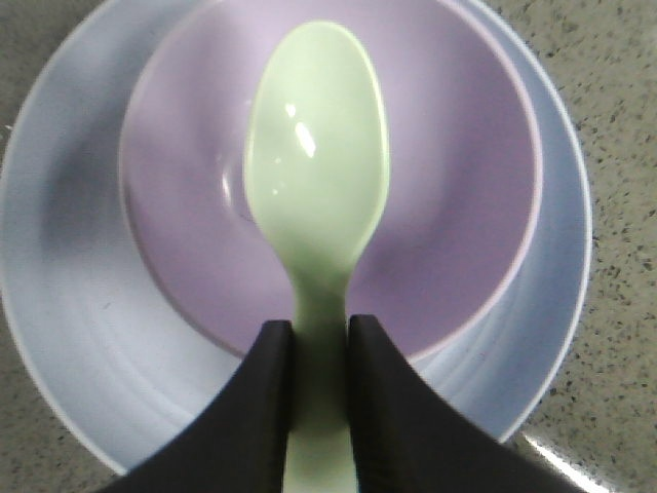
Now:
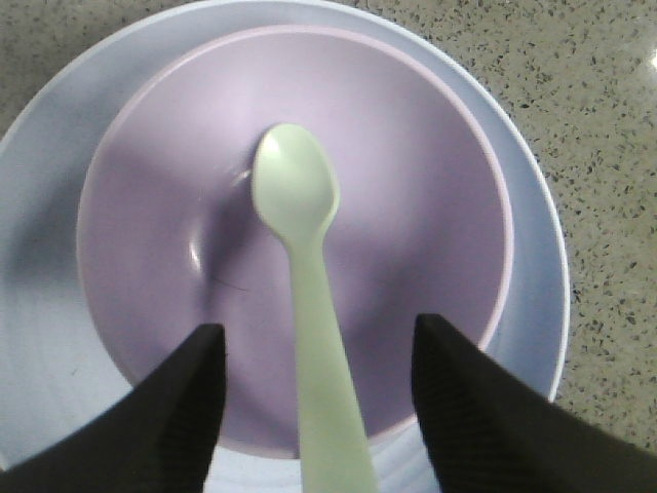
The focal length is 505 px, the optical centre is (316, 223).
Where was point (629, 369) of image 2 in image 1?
[644, 313]
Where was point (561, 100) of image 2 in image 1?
[586, 49]
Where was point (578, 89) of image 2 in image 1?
[603, 39]
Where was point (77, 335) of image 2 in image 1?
[111, 270]
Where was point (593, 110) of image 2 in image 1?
[618, 60]
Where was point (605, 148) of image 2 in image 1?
[628, 97]
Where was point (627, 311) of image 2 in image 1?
[644, 258]
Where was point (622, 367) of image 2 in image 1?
[637, 311]
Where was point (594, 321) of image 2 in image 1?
[612, 267]
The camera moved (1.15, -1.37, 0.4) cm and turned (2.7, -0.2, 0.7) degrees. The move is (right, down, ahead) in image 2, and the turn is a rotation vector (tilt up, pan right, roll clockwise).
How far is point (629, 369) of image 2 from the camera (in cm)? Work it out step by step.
In image 1: (644, 313)
Lens distortion: small
Without the rotation = (644, 313) rotated by (-2.7, 0.2, -0.7) degrees = (651, 334)
Parallax in y = 334 - 369 = -35 px
Pixels from centre = 334 - 223 = 111 px
Depth = (focal length * move down - pixels from centre * move ahead) / parallax = (505 * (-1.37) - 111 * 0.4) / (-35) = (-691.85 - 44.4) / (-35) = -736.25 / (-35) = 21.0 cm
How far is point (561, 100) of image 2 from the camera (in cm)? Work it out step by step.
In image 1: (586, 49)
Lens distortion: small
Without the rotation = (586, 49) rotated by (-2.7, 0.2, -0.7) degrees = (582, 72)
Parallax in y = 72 - 100 = -28 px
Pixels from centre = 72 - 223 = -151 px
Depth = (focal length * move down - pixels from centre * move ahead) / parallax = (505 * (-1.37) - (-151) * 0.4) / (-28) = (-691.85 - (-60.4)) / (-28) = -631.45 / (-28) = 22.6 cm
